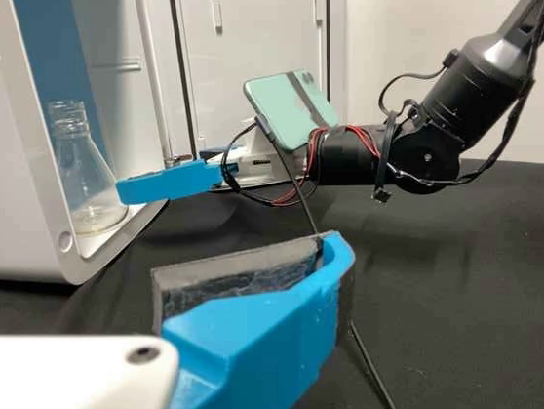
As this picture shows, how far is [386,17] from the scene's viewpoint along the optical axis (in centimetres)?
70.8

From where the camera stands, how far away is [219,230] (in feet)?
1.770

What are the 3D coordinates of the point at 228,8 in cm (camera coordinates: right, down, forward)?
(-5.8, -26.2, 58.6)

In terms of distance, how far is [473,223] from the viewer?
51.9 cm

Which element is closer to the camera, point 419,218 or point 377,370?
point 377,370

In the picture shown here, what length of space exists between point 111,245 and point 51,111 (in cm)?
15.8

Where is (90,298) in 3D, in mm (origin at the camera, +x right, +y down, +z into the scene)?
(-175, 90, 425)

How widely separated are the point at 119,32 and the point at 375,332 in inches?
18.59

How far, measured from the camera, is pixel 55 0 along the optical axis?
0.526 meters

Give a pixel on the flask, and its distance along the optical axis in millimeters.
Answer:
(78, 176), 495 millimeters

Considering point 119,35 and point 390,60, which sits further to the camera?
point 390,60

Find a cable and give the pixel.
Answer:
(367, 356)

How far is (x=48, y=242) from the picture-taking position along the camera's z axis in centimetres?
40.5

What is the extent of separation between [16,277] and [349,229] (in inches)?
14.04

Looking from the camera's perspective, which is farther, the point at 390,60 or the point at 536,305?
the point at 390,60

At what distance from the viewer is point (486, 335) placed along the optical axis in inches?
13.68

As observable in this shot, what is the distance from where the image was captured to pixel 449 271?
0.429 m

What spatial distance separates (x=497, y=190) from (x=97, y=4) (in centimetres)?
57.6

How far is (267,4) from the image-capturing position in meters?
0.597
